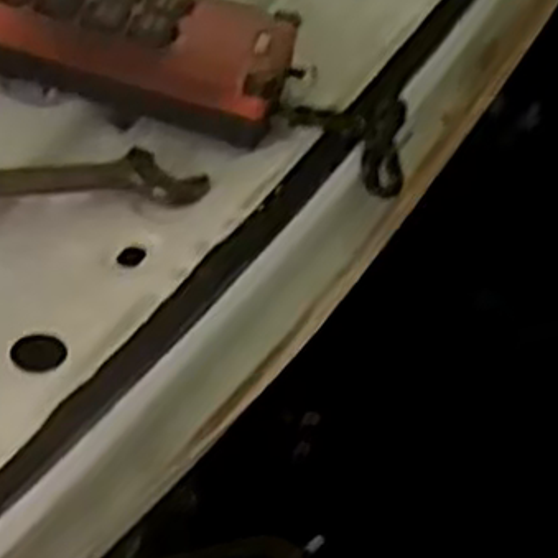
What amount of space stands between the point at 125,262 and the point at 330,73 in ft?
0.57

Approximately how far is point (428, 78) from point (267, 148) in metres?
0.11

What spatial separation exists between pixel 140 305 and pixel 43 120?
131 millimetres

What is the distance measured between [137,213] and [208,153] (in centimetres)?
6.1

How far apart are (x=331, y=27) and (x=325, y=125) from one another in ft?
0.35

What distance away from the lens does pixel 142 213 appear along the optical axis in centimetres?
53.6

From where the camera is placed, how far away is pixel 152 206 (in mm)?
539

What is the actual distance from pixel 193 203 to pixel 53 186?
0.218 feet

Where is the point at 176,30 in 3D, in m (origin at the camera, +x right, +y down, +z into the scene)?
(-0.052, -0.123, 0.574)

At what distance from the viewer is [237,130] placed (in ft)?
1.91

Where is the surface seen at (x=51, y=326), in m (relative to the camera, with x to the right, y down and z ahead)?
(-0.099, 0.021, 0.487)

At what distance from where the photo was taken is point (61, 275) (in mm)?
506

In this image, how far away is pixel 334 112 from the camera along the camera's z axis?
0.59 meters

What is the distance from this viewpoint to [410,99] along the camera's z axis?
0.60m

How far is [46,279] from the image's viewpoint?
50.3cm

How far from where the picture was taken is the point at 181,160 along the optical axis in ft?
1.88

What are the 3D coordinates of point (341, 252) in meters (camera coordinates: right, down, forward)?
(0.030, -0.013, 0.572)

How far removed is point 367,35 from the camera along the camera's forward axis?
64.9 centimetres
